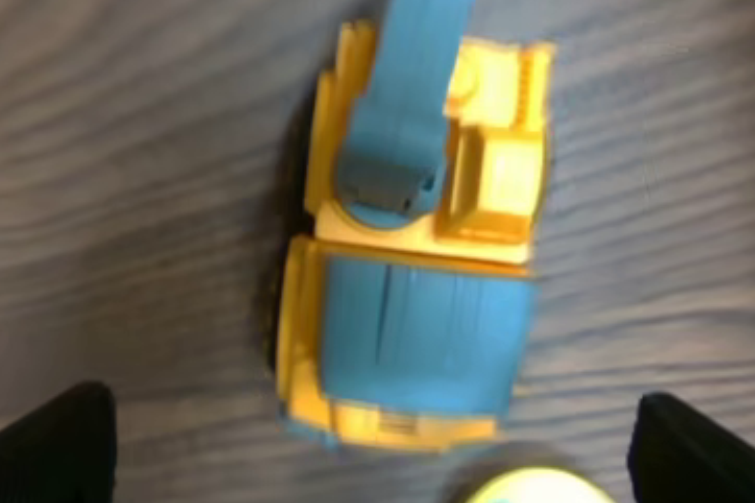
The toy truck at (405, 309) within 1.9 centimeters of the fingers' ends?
No
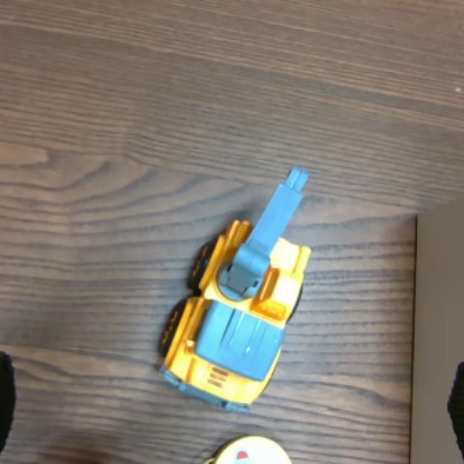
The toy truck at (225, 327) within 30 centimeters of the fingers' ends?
Yes
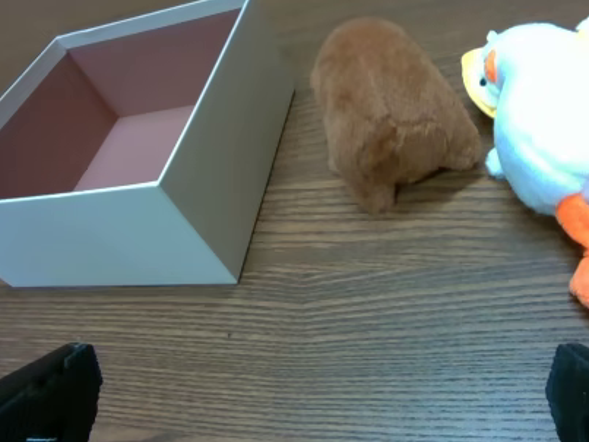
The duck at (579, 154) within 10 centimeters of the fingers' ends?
No
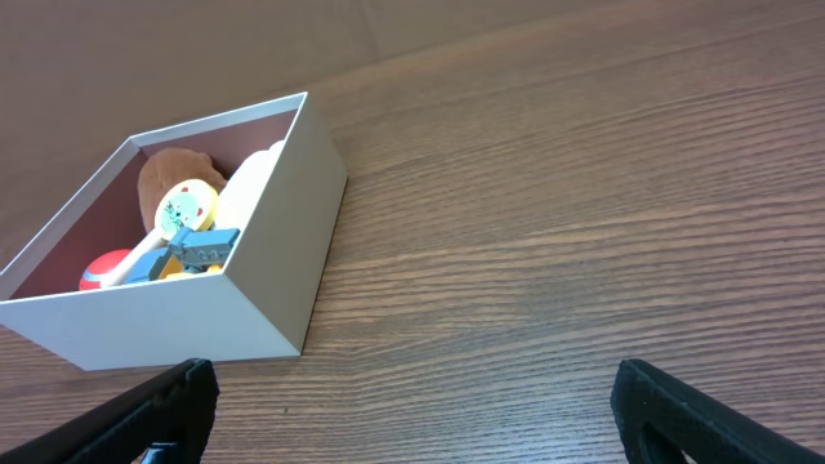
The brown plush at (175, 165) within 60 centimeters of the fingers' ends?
Yes
